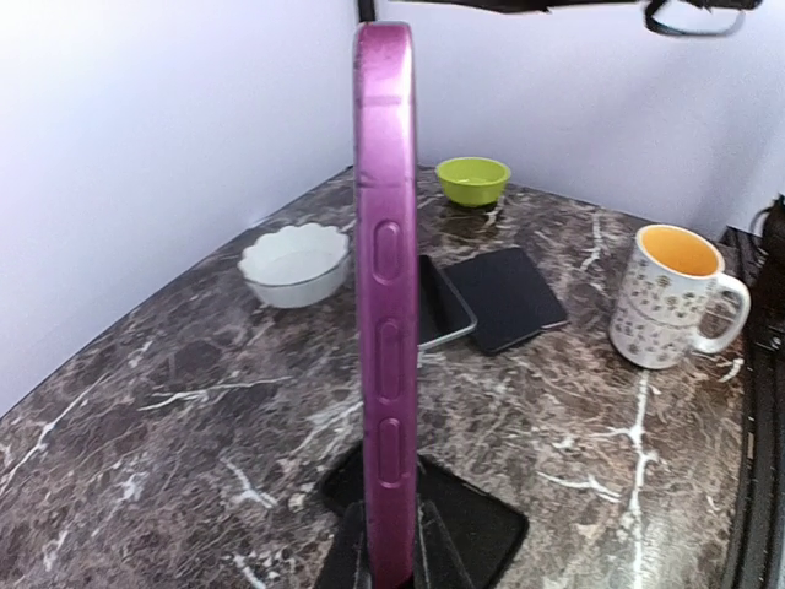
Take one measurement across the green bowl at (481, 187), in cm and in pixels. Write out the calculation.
Actual size ≈ 9.8 cm
Edge pixels: (440, 182), (505, 182)
Size in the image = 505 - 440 = 65 px
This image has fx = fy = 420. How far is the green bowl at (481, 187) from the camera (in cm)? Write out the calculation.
Depth = focal length * actual size / size in the image = 420 * 9.8 / 65 = 63.3 cm
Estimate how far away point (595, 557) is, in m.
0.23
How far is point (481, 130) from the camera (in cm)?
75.4
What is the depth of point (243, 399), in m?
0.38
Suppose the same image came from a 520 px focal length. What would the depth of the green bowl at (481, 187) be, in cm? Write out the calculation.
Depth = focal length * actual size / size in the image = 520 * 9.8 / 65 = 78.4 cm
